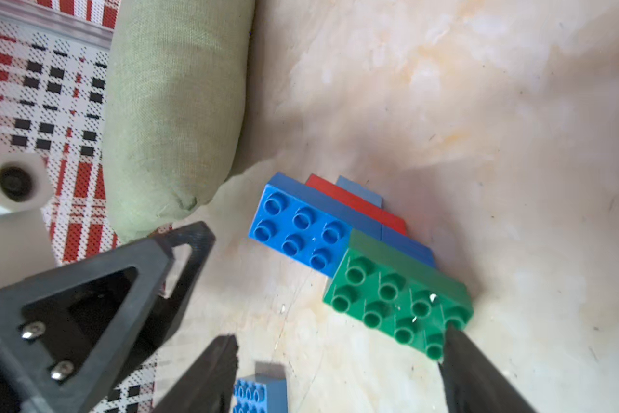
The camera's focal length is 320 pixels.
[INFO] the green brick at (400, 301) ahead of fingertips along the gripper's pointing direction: 4.8 cm
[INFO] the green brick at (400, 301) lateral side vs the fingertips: right
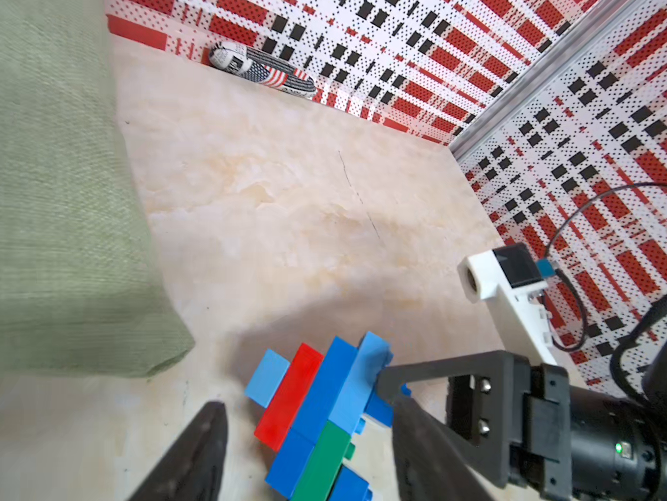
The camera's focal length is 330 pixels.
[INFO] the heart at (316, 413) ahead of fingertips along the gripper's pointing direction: 8.0 cm
